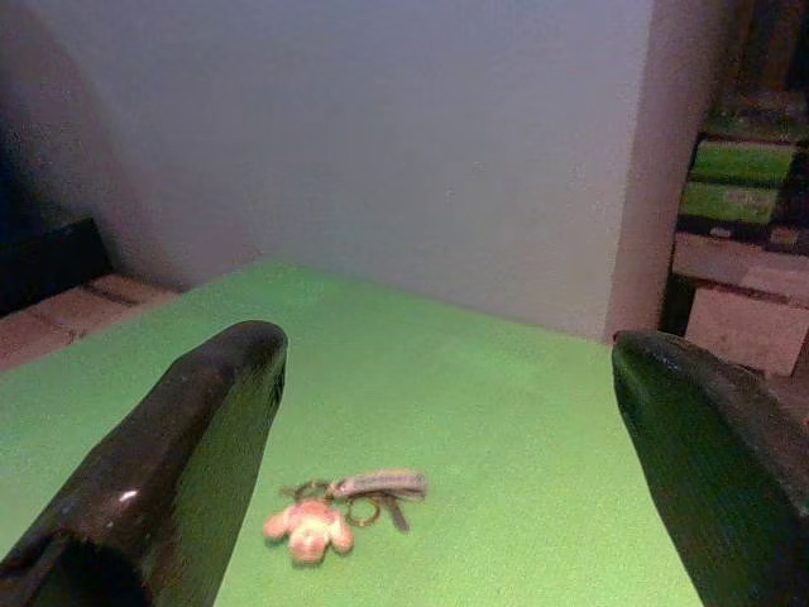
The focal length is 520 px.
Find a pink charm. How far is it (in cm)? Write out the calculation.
Location: (312, 524)
Edges: (293, 504), (321, 559)
Span in pixels = √((321 - 293)² + (559 - 504)²) = 62 px
Physical span ≈ 3.7 cm
Depth = focal length · physical span / span in pixels = 520 · 3.7 / 62 = 31.0 cm
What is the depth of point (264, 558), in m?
0.306
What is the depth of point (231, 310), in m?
0.588
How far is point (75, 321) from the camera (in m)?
0.791
